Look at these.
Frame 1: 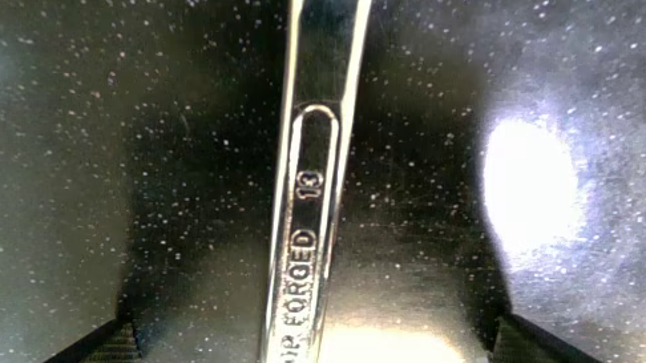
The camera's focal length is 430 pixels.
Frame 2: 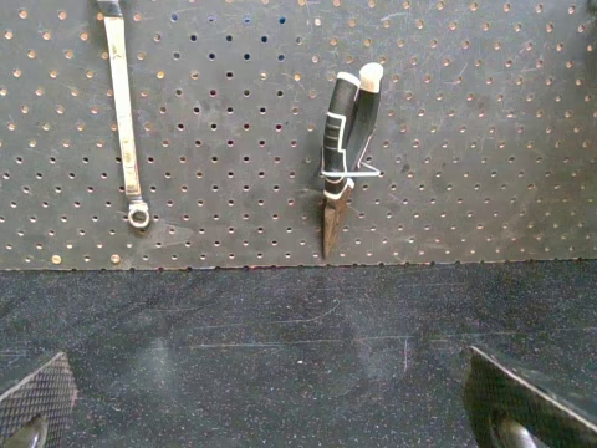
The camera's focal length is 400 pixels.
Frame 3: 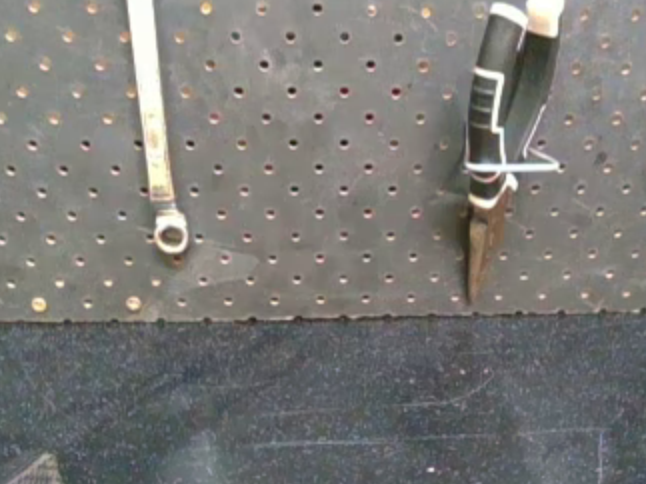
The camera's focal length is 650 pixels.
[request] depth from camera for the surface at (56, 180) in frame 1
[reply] 8.1 centimetres
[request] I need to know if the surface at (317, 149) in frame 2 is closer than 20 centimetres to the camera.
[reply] no
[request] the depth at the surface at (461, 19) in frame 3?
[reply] 31.2 centimetres
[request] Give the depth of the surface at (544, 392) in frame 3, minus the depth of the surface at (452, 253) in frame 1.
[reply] 23.5 centimetres
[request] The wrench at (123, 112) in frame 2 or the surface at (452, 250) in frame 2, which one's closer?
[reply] the wrench at (123, 112) in frame 2
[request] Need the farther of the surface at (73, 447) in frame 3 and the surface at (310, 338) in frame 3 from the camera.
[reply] the surface at (310, 338) in frame 3
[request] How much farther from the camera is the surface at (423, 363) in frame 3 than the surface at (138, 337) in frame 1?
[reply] 25.1 centimetres
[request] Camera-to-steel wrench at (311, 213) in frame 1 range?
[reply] 8.5 centimetres
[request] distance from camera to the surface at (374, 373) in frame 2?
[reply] 28.7 centimetres
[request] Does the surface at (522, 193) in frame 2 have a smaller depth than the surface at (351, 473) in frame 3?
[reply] no
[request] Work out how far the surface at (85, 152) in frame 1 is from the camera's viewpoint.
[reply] 7.9 centimetres
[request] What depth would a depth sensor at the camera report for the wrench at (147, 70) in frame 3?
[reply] 31.6 centimetres
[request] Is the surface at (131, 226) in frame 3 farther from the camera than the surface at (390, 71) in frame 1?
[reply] yes
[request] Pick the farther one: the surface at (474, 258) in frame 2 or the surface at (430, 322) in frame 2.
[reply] the surface at (474, 258) in frame 2
